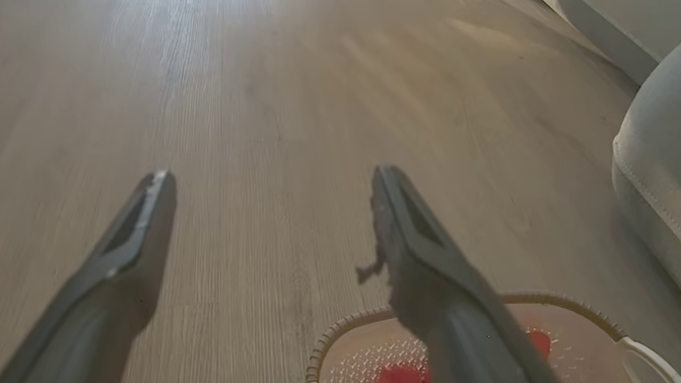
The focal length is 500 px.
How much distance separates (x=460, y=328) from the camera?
7.5 cm

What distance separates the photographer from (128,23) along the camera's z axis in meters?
1.084

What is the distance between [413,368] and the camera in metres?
0.524

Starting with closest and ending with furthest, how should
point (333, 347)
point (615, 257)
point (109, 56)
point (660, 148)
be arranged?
point (333, 347) → point (660, 148) → point (615, 257) → point (109, 56)

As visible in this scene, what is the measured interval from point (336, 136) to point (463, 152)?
0.722 feet

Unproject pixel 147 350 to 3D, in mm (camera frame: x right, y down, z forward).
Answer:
(-223, 183, 578)

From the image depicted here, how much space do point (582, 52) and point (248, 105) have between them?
0.789 meters

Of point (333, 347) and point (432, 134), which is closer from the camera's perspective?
point (333, 347)

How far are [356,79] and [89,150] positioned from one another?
0.531 m

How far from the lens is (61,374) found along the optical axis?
67mm

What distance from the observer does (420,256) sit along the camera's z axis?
8.8 centimetres

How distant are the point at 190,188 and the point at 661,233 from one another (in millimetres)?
642

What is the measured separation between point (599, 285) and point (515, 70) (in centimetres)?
53.8

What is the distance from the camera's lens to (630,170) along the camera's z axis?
70.1 centimetres

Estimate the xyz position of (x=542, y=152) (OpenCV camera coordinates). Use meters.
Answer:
(0.348, -0.071, 0.900)

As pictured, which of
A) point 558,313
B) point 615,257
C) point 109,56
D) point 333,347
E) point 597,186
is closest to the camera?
point 333,347

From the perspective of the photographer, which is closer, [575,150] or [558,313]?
[558,313]

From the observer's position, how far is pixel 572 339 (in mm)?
524

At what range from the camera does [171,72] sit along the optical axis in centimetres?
96.6

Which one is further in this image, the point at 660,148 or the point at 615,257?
the point at 615,257

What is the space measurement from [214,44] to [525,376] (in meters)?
1.096

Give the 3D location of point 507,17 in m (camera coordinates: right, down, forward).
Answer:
(0.425, -0.444, 1.261)

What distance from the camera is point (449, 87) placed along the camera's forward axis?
1019 mm
